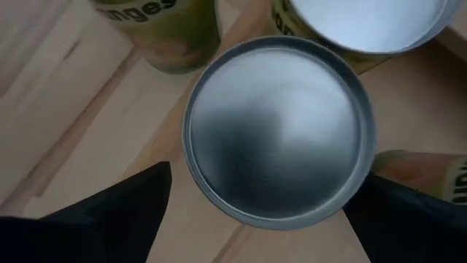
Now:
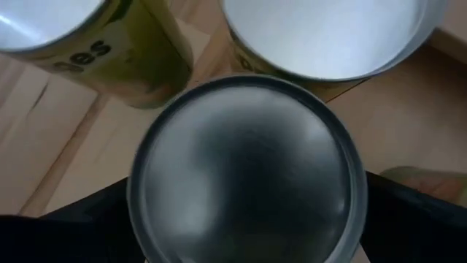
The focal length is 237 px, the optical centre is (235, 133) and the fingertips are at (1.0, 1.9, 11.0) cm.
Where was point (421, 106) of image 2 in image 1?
[420, 100]
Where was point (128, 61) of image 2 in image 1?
[183, 18]
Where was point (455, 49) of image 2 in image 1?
[458, 46]
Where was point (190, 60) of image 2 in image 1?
[220, 32]
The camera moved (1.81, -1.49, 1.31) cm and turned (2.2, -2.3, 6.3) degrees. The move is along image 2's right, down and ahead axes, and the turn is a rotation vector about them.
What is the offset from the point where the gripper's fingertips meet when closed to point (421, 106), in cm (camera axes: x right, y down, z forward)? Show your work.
Same point in image 1: (420, 100)
Lens distortion: small
With the camera's turn undone = (420, 100) rotated by (-2.2, 2.3, -6.3) degrees = (430, 87)
Parallax in y = 87 - 106 = -19 px
Pixels from centre = 87 - 133 = -46 px
Depth = (focal length * move down - pixels from centre * move ahead) / parallax = (237 * (-1.49) - (-46) * 1.31) / (-19) = (-353.13 - (-60.26)) / (-19) = -292.87 / (-19) = 15.4 cm
Right of the camera: about 12.3 cm
Down from the camera: about -1.8 cm
Offset = (right, down, depth) - fingertips = (12.3, -1.8, 15.4) - (1.0, 1.9, 11.0) = (11.3, -3.7, 4.4) cm
Between the fingers? no
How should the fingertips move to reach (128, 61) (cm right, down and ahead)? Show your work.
Same point in image 1: (183, 18)
Lens distortion: small
With the camera's turn undone = (183, 18) rotated by (-2.2, 2.3, -6.3) degrees = (182, 36)
Parallax in x = 182 - 128 = 54 px
Pixels from centre = 182 - 235 = -53 px
Depth = (focal length * move right - pixels from centre * move ahead) / parallax = (237 * 1.81 - (-53) * 1.31) / 54 = (428.97 - (-69.43)) / 54 = 498.4 / 54 = 9.2 cm
Right of the camera = (x - centre x) * depth / focal length = (128 - 235) * 9.2 / 237 = -4.2 cm
Down from the camera = (y - centre y) * depth / focal length = (61 - 133) * 9.2 / 237 = -2.8 cm
Offset = (right, down, depth) - fingertips = (-4.2, -2.8, 9.2) - (1.0, 1.9, 11.0) = (-5.2, -4.7, -1.8) cm
Between the fingers? no
